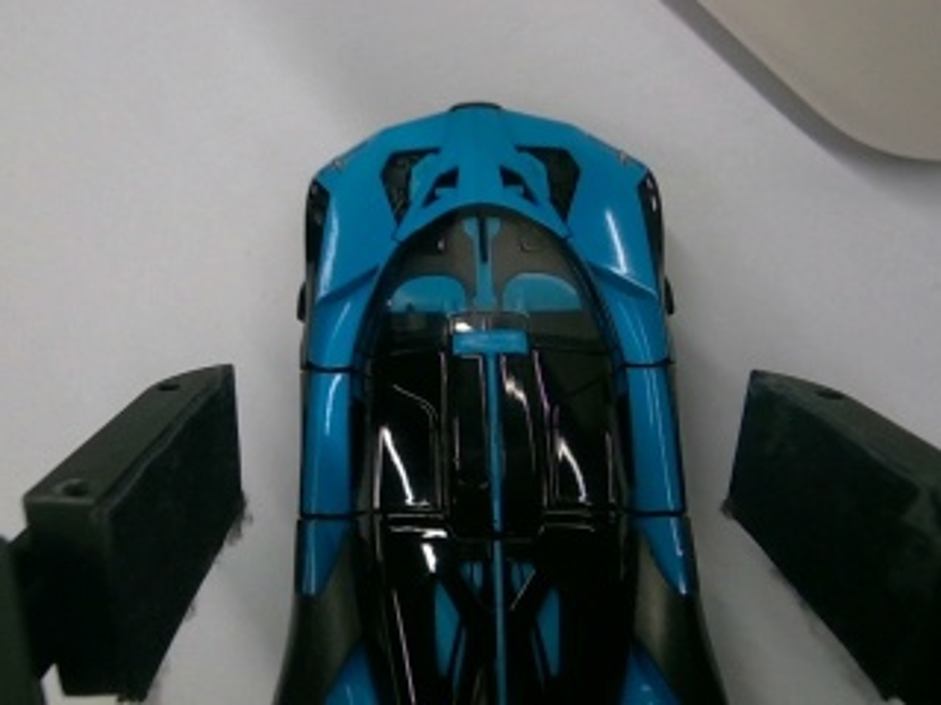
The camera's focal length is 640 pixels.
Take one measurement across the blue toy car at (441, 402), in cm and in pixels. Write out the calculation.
Physical size: about 6.2 cm
Edge pixels: (304, 404), (672, 401)
Size in the image = sqrt((672 - 304)^2 + (404 - 401)^2) = 368 px
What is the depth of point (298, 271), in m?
0.143
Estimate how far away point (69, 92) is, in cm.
16.2
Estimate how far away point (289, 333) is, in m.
0.138
